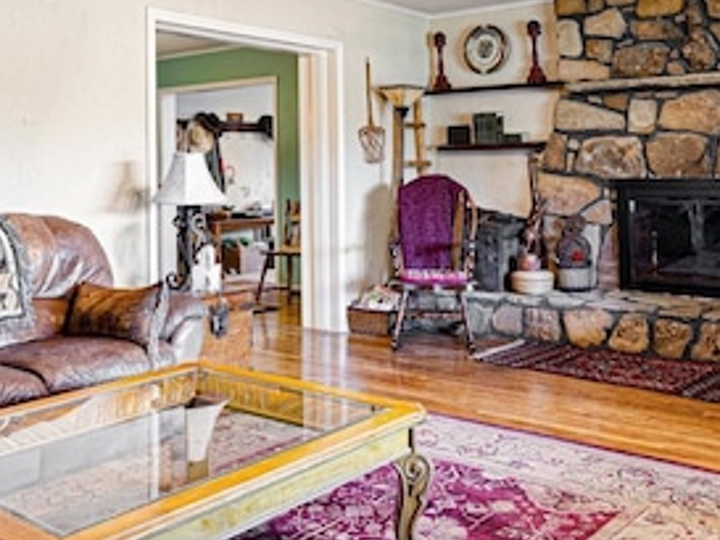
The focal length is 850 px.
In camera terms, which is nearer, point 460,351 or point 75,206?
point 75,206

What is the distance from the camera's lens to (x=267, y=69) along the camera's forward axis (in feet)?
25.5

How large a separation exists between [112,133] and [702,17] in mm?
3874

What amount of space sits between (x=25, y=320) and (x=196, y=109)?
6.19 m

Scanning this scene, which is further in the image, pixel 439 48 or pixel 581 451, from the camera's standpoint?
pixel 439 48

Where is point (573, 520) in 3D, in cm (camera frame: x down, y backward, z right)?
(82, -300, 71)

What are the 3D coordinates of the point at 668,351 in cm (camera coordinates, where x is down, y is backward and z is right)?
(47, -529, 187)

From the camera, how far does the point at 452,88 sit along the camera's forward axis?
6688 mm

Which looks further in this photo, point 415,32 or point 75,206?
point 415,32

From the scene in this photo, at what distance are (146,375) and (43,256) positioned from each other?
111cm

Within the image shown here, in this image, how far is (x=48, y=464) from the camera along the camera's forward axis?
2.28 meters

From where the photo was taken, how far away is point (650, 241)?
591cm

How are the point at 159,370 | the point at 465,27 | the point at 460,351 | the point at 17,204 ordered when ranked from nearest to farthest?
the point at 159,370 → the point at 17,204 → the point at 460,351 → the point at 465,27

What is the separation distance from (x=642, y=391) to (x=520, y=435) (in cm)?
108

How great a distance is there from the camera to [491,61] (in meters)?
6.54

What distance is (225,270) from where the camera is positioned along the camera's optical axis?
8.52 meters

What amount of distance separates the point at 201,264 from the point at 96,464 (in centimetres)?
259

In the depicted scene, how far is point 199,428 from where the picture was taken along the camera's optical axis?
2.63 metres

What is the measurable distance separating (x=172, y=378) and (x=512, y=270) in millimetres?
3588

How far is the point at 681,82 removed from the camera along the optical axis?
18.3 ft

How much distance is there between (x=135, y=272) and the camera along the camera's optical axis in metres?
4.67

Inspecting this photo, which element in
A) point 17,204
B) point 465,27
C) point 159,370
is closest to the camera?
point 159,370

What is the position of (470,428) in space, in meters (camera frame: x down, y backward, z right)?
(0.70, -3.99, 0.50)
